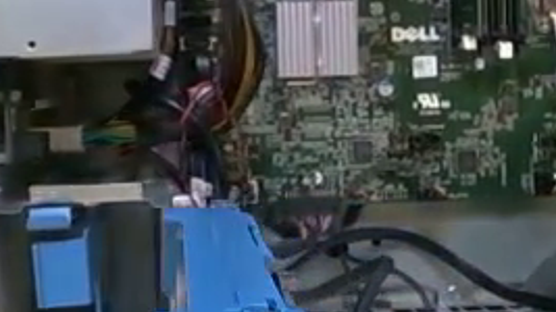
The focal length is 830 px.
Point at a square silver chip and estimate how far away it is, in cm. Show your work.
Position in the image: (315, 26)
Opposite edges: (275, 38), (356, 35)
Size in pixels = sqrt((356 - 275)**2 + (38 - 35)**2) = 81 px
Physical size ~ 4.4 cm
Distance = focal length * physical size / size in pixels = 830 * 4.4 / 81 = 45.1 cm
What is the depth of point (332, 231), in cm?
46.7
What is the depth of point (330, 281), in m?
0.467
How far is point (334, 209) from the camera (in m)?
0.466
